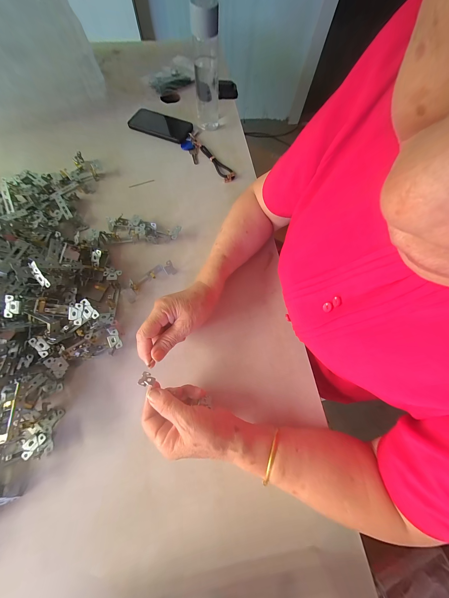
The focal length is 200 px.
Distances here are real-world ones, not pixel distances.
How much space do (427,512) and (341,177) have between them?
362 millimetres

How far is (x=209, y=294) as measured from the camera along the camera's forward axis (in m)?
0.31

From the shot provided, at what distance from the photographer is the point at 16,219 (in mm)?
372

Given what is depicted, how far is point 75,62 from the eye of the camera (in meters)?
0.45

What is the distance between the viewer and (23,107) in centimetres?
47.6

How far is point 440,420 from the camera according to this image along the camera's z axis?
0.19 metres

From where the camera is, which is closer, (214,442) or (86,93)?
(214,442)

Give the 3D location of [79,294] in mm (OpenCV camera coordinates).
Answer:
(-268, -8, 367)

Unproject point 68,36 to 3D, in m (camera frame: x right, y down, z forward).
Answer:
(-0.329, -0.554, 0.416)

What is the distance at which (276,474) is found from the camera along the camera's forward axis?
0.24 metres

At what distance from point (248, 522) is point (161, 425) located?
7.34 inches

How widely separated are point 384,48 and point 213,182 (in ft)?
1.24

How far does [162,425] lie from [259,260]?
1.081ft

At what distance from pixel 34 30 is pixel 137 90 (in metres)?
0.25

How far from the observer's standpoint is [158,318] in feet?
0.89

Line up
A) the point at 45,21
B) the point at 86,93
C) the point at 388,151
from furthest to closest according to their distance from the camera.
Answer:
the point at 86,93 > the point at 45,21 > the point at 388,151

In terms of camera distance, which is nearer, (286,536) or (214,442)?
(214,442)

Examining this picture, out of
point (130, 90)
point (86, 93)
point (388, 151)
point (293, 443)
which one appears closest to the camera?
point (388, 151)

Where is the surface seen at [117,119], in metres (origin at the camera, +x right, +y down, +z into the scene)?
(-0.311, -0.524, 0.577)

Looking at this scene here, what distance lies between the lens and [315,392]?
33.7cm

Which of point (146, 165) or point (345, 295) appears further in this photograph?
point (146, 165)

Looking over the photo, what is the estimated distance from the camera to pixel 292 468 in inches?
9.58

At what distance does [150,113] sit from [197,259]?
0.49 meters
